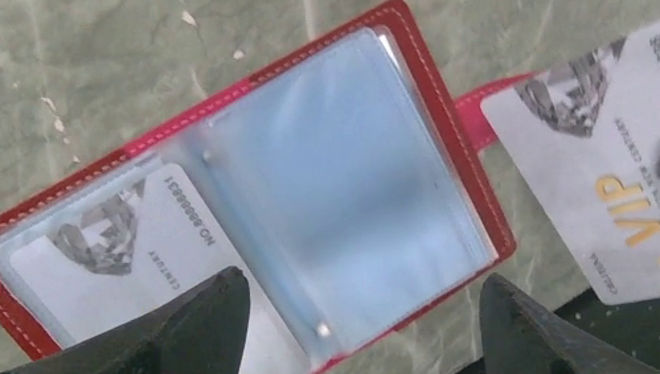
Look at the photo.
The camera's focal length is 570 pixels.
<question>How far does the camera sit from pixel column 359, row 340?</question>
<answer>201 millimeters</answer>
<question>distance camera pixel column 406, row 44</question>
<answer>193 millimeters</answer>
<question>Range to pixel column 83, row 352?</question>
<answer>93 millimeters</answer>
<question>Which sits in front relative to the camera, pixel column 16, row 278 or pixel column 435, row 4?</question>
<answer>pixel column 16, row 278</answer>
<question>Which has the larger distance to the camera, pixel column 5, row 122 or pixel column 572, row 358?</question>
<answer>pixel column 5, row 122</answer>
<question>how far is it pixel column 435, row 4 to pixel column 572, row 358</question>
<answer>143 millimeters</answer>
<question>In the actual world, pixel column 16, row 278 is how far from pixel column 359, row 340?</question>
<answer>108 millimeters</answer>
